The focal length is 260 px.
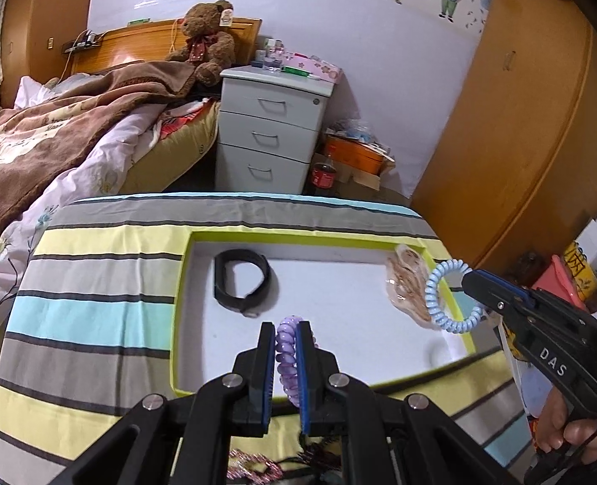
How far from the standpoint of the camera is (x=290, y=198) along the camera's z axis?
0.357m

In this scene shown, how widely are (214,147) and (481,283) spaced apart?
109.0 centimetres

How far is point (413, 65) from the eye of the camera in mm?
982

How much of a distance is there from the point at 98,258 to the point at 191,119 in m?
0.765

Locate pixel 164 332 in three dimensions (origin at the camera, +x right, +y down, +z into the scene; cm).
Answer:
(-10.9, 7.2, 18.3)

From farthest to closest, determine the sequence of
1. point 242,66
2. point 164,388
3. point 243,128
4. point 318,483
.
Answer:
point 242,66 > point 243,128 > point 164,388 > point 318,483

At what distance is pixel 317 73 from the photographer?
970 millimetres

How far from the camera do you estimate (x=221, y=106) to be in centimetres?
85.0

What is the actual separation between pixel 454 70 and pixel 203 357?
1.524 meters

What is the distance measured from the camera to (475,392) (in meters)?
0.201

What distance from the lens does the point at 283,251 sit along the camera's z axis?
0.865 ft

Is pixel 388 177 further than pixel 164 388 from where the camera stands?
Yes

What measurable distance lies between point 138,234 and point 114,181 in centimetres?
34.6

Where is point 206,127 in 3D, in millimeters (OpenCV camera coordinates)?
(-335, -438, 859)

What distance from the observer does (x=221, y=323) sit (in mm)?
201

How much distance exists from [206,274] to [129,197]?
173 millimetres

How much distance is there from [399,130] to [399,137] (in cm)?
4.3

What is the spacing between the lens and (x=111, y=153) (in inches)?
17.87

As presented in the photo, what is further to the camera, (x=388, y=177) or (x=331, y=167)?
(x=388, y=177)

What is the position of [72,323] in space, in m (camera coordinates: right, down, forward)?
(-0.199, 0.067, 0.155)

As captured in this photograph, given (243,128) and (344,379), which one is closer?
(344,379)

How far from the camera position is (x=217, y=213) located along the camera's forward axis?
11.86 inches

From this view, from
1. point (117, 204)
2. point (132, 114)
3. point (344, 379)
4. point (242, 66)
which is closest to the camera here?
point (344, 379)
